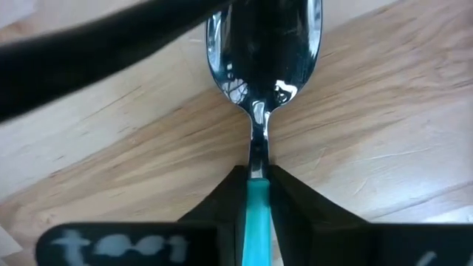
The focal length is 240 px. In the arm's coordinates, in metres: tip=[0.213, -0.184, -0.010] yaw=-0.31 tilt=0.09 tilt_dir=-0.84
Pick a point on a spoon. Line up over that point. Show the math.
Spoon: at (264, 32)
Spot straight below the gripper: (260, 176)
Error right in the image ≈ -0.002 m
Error up in the image ≈ 0.061 m
Image right, in the arm's axes = (cos(yaw), sin(yaw)) = (cos(-0.31), sin(-0.31)) = (0.952, -0.305)
Image up, in the arm's axes = (-sin(yaw), cos(yaw)) = (0.305, 0.952)
Move = error right × image right + error up × image up = -0.002 × (0.952, -0.305) + 0.061 × (0.305, 0.952) = (0.017, 0.059) m
Goal = tip + move = (0.213, -0.184) + (0.017, 0.059) = (0.230, -0.125) m
Length of the move = √(0.017² + 0.059²) = 0.061 m
Lined up to begin with (within 0.02 m)? 0.061 ≥ 0.02, so no
